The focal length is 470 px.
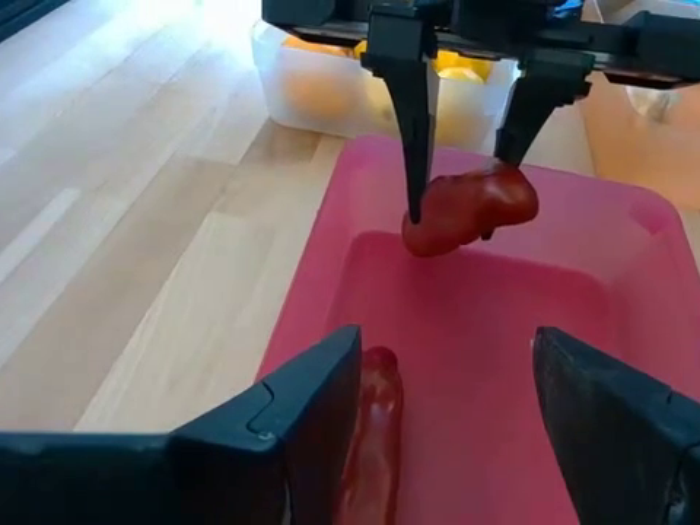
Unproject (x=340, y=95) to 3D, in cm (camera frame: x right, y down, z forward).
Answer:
(-0.6, -12.2, 34.7)

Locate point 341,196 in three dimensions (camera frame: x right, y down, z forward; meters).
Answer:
(-0.004, -0.036, 0.257)

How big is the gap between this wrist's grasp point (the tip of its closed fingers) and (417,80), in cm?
12.9

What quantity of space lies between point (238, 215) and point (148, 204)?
5.8cm

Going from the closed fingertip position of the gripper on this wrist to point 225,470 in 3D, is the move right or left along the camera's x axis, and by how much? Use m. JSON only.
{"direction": "left", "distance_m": 0.035}

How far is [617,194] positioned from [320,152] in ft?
0.684

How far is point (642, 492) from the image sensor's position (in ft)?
0.206

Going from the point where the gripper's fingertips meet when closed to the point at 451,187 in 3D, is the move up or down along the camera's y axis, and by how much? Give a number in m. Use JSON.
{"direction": "up", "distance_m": 0.053}

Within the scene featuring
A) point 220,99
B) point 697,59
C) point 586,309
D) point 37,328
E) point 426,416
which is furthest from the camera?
point 220,99

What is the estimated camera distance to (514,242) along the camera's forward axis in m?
0.294

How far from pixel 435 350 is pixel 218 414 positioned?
0.658ft

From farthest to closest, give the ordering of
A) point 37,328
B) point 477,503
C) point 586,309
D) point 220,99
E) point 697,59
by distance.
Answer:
point 220,99 > point 586,309 > point 37,328 > point 477,503 > point 697,59

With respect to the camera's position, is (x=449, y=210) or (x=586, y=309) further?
(x=586, y=309)

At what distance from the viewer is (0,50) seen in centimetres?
41.8

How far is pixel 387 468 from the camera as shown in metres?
0.188

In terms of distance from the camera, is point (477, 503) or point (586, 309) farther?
point (586, 309)

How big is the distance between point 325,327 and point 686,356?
0.179 meters

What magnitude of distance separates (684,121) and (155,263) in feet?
1.564

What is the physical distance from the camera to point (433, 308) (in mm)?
273

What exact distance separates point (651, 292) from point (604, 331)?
36mm

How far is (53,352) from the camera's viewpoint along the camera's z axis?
0.247m

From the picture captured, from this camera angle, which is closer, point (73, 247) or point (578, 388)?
point (578, 388)

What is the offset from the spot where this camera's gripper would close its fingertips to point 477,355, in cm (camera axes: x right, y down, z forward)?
(5.0, 3.1, 14.7)

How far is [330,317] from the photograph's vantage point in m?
0.262

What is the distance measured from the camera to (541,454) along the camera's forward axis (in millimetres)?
221

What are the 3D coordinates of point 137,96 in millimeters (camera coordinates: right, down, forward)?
(-167, -131, 391)

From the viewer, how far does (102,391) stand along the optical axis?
235mm
